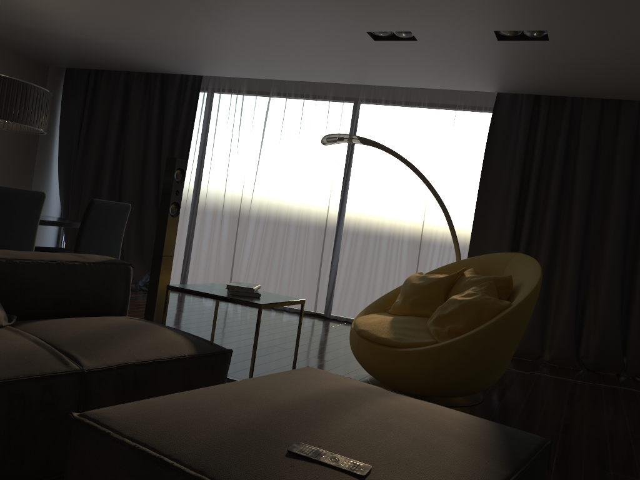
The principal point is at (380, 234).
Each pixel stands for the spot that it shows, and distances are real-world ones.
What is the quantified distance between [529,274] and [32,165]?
20.4ft

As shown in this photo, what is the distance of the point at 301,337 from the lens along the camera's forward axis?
16.1 feet

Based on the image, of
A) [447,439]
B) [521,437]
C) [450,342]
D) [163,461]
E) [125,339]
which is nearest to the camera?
[163,461]

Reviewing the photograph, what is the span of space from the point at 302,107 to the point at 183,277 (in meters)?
2.48

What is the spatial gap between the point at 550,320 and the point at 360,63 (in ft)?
9.81

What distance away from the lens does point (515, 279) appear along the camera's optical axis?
12.2 ft

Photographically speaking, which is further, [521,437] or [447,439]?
[521,437]

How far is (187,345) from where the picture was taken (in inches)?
91.7

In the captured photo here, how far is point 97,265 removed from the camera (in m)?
2.72

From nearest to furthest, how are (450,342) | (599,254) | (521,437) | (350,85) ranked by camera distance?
1. (521,437)
2. (450,342)
3. (599,254)
4. (350,85)

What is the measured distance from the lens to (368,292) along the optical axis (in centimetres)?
603

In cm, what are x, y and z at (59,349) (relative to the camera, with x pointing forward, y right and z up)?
(197, -115, -41)

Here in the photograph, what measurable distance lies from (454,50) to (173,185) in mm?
2381

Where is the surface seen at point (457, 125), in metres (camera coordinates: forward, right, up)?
(5.78, 0.81, 1.15)

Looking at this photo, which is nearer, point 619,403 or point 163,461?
point 163,461

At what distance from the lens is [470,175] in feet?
18.8

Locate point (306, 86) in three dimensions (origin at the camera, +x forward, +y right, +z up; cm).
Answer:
(628, -84, 169)

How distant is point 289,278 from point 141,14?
306cm

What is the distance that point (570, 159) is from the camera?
525 centimetres

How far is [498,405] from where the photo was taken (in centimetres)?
358

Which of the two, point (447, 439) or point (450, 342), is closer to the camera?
point (447, 439)

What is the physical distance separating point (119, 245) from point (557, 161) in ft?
12.7

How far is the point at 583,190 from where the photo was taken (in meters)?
5.07
